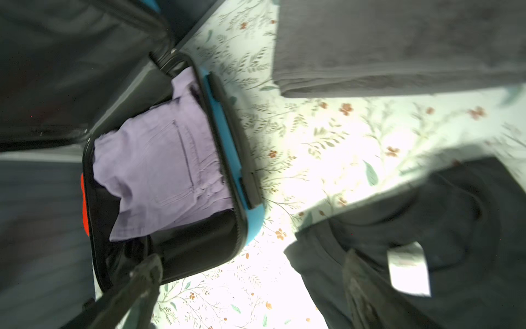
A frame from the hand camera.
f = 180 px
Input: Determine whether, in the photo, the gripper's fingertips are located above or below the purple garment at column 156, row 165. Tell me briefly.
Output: The gripper's fingertips appear below the purple garment at column 156, row 165 in the photo.
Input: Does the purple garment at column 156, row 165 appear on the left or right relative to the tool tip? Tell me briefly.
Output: My answer: left.
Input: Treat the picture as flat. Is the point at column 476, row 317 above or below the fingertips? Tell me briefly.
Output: In the picture, the point at column 476, row 317 is below the fingertips.
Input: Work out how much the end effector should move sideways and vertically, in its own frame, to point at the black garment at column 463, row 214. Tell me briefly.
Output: It's 21.1 cm right and 4.0 cm down.
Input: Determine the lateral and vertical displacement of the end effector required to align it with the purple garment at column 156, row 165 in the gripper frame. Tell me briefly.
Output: The gripper should go 18.6 cm left and 8.1 cm down.
